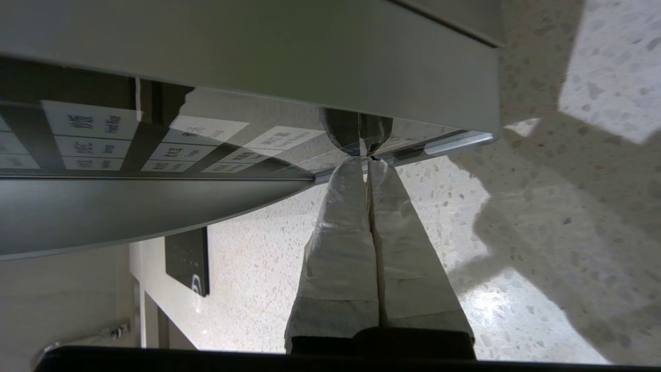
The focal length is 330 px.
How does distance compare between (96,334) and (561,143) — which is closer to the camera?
(561,143)

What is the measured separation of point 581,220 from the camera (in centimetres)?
11.9

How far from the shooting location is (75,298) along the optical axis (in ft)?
4.856

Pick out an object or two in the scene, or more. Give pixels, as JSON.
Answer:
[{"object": "keypad", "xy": [104, 139]}]

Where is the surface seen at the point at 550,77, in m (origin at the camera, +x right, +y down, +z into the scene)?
(0.082, -0.041, 0.124)

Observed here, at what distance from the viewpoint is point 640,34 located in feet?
0.339

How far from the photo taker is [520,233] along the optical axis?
0.448 ft

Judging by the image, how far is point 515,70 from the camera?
13.3cm

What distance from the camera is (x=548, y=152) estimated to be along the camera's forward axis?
126 millimetres

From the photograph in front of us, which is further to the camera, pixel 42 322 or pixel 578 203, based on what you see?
pixel 42 322

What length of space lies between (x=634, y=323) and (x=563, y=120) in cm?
7.3

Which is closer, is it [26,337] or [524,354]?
[524,354]

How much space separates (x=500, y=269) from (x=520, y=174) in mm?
43

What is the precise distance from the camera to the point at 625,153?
10.8 centimetres

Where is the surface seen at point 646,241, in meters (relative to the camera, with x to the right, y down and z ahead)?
(0.101, 0.018, 0.105)

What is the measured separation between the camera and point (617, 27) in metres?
0.108
